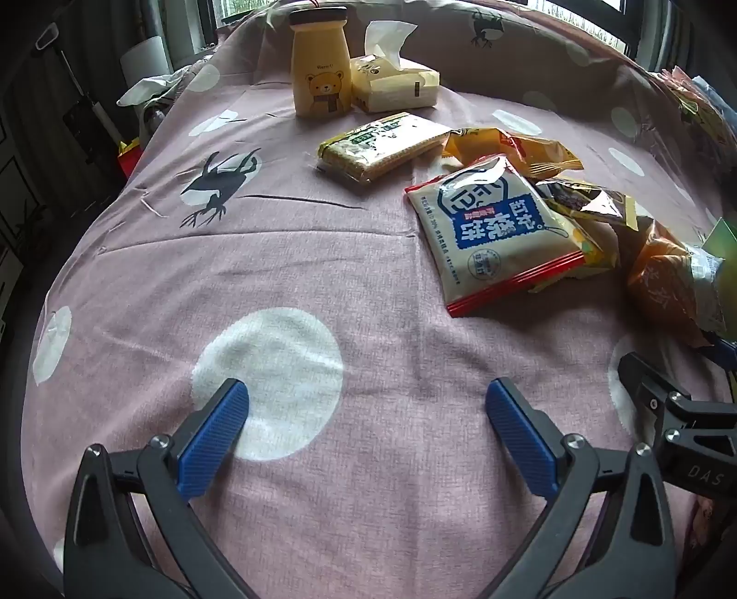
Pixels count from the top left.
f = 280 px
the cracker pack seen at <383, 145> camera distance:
18 cm
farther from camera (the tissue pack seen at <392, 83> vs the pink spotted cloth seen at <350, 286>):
the tissue pack
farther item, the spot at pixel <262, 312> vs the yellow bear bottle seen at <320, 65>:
the yellow bear bottle seen at <320, 65>
